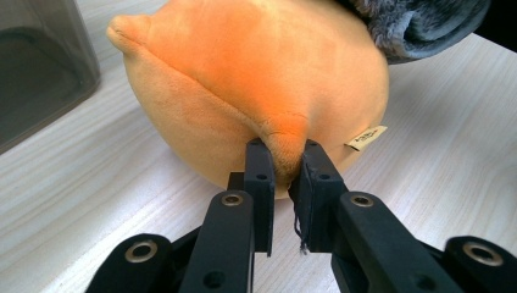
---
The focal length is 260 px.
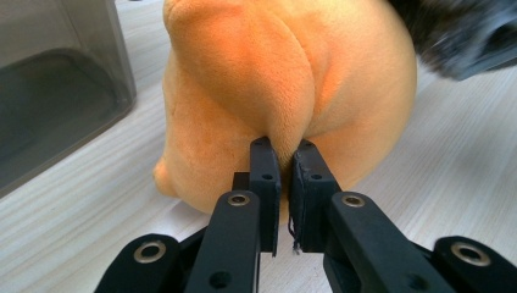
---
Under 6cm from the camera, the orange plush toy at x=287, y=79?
no
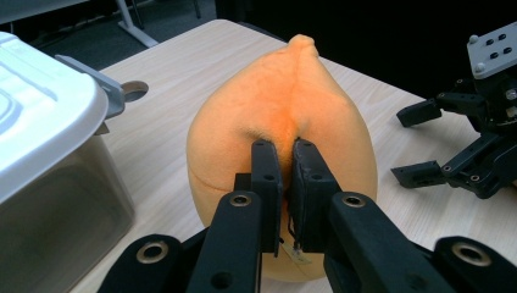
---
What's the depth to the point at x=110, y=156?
about 18.8cm
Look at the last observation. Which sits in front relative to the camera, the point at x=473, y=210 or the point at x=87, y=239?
the point at x=87, y=239
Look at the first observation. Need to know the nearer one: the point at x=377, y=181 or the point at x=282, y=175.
the point at x=282, y=175
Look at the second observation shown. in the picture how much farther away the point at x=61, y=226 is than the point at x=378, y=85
about 4.9cm
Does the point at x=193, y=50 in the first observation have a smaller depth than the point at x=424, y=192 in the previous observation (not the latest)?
yes
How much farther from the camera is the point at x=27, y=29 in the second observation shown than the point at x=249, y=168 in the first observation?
17.0cm
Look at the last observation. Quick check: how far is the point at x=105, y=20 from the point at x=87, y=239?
about 231.7cm
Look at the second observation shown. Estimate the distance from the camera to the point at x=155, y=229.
about 15.2cm
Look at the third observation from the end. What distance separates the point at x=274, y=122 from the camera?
about 9.0cm
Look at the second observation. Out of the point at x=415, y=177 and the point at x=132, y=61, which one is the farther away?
the point at x=132, y=61
